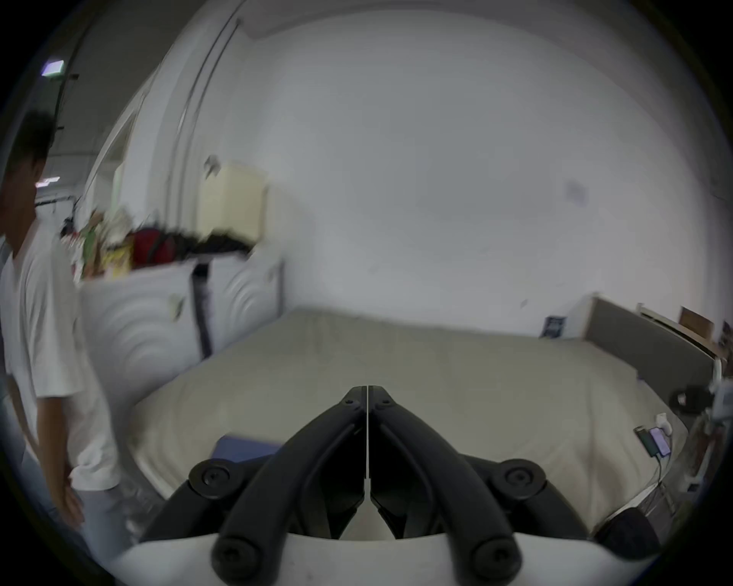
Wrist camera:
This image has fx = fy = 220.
dist the spot at (322,351) to the spot at (415,360)? In inches, please. Return JSON. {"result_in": 15.5}
How much extra distance from the camera does the spot at (415,360) have compared with the spot at (285,399)? In inches, please. Return JSON. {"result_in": 12.4}
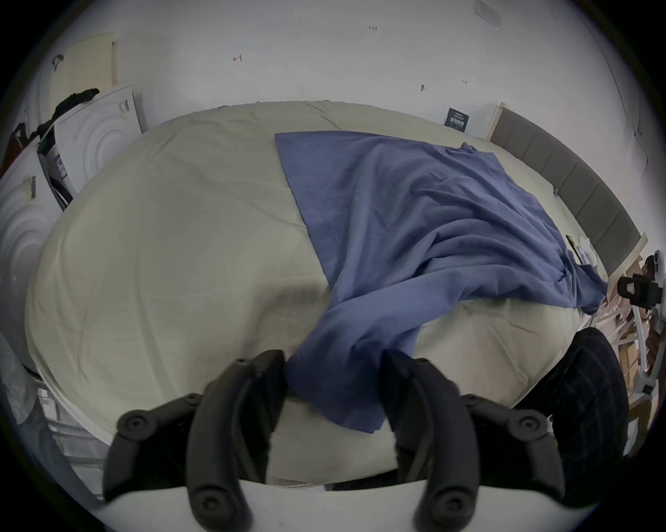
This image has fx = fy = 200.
dist the spot at (411,203) to the spot at (247,348)? In inches, please. Return JSON. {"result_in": 8.8}
How much extra distance from the camera does the spot at (215,156) have compared with the spot at (464,308)? In inches, please. Return JSON. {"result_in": 4.4}
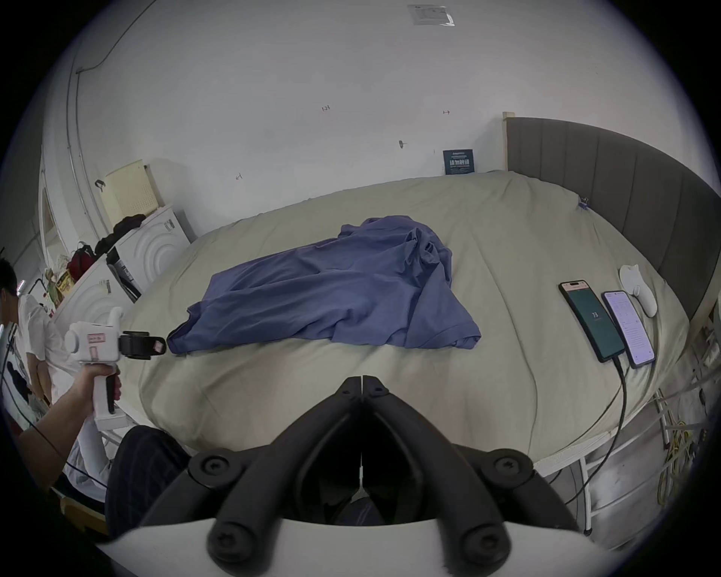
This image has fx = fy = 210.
dist the spot at (467,404) to the spot at (242,402)? In inches, please. Return JSON. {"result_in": 11.9}
How much extra distance from the camera does the spot at (343,279) have compared with the spot at (467,404)? In inches, please. Return JSON. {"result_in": 7.2}
